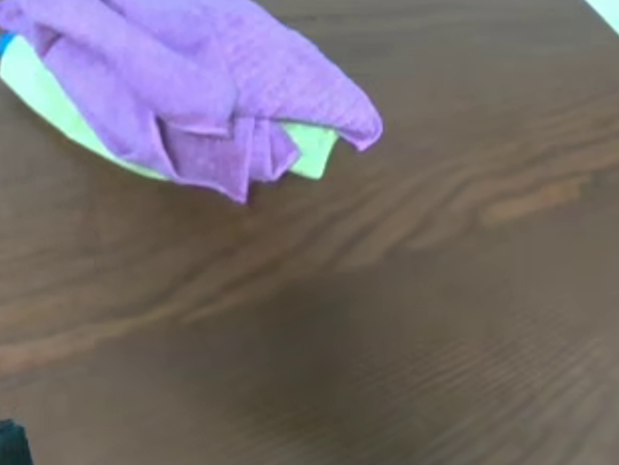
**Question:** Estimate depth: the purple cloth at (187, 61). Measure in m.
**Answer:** 0.401

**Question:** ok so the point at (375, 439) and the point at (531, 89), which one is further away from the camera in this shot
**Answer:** point at (531, 89)

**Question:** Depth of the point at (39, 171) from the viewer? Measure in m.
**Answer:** 0.443

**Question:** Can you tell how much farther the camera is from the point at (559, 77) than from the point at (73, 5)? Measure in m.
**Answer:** 0.207

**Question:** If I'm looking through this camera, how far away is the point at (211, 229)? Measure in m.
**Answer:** 0.434

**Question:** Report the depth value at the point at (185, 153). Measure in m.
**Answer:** 0.413

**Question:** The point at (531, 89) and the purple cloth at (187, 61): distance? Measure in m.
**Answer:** 0.320

